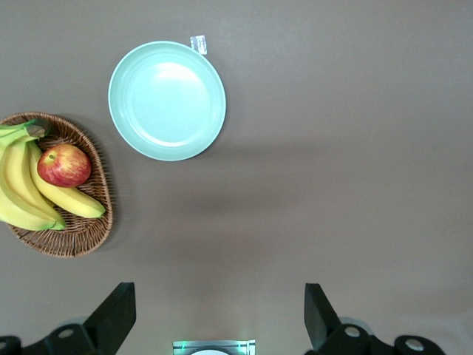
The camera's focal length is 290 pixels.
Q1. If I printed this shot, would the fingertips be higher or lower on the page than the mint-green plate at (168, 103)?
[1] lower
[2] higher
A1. 1

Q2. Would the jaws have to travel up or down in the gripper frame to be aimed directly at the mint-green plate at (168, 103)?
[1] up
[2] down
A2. 1

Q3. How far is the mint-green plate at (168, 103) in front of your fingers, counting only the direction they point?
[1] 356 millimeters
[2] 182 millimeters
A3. 1

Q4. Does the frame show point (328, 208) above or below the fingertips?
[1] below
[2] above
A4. 2

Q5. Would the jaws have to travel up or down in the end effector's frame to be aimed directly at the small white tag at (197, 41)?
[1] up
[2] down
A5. 1

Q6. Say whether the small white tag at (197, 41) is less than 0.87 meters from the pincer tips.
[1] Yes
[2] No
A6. 1

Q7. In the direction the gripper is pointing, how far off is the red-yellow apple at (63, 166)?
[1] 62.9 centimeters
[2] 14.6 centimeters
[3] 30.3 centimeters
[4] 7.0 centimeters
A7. 3

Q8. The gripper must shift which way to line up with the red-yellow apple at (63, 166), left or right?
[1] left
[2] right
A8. 1

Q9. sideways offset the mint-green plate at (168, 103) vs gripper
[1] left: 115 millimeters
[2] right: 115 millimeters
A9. 1

